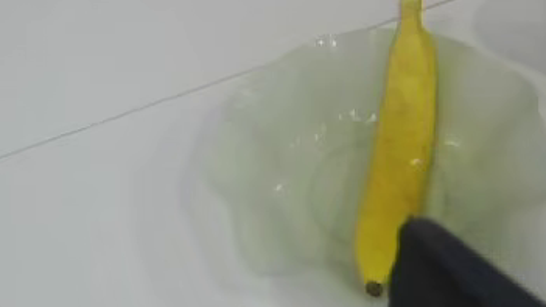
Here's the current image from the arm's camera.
[request] Suppose a toy car drives from the banana straight to the photo's left side. Does it have to cross the middle of the photo?
[reply] yes
[request] Suppose a hand presses on the camera-view left side of the banana and shoves it sideways; will the banana go away from the gripper or toward the gripper?
[reply] away from the gripper
